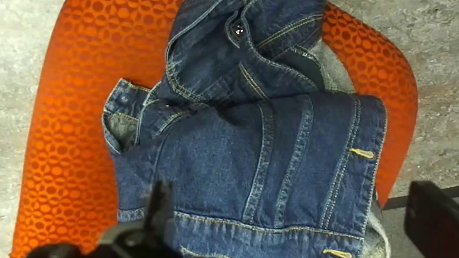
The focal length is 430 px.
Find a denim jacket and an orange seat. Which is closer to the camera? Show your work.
Denim jacket: pixel (248, 129), depth ≈ 40.6 cm
Orange seat: pixel (109, 36), depth ≈ 52.0 cm
Comparison: 40.6 < 52.0
Closer to the camera: denim jacket
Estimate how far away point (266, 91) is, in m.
0.463
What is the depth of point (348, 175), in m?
0.447
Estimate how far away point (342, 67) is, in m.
0.551
